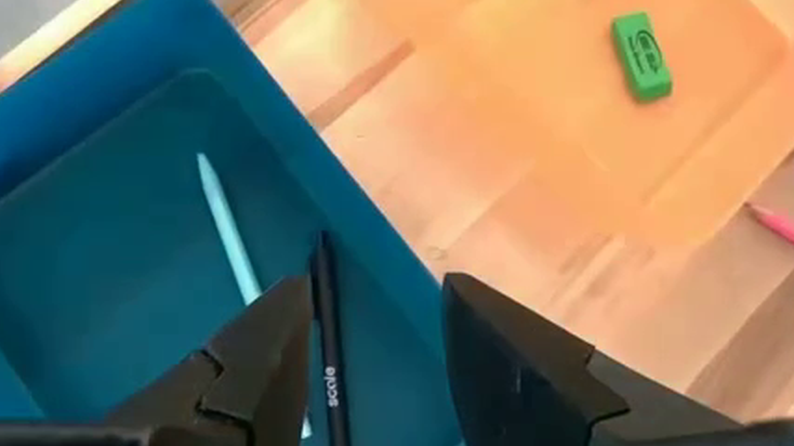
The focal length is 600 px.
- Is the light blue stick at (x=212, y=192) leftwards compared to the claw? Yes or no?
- Yes.
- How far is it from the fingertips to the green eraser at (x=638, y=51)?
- 28.6 centimeters.
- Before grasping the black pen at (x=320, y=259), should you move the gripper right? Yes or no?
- No.
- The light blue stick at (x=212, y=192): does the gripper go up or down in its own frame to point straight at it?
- Down.
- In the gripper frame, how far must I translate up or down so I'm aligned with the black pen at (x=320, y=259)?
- Down: 7.6 centimeters.
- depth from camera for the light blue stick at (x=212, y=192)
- 30.3 centimeters.
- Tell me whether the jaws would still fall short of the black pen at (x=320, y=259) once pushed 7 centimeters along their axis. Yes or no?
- Yes.
